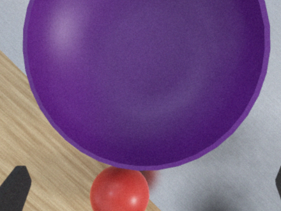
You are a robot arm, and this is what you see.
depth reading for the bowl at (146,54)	200mm
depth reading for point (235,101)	167mm
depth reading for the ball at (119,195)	177mm
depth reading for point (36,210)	238mm
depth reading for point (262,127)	193mm
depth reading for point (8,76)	228mm
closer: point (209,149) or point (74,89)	Point (209,149)
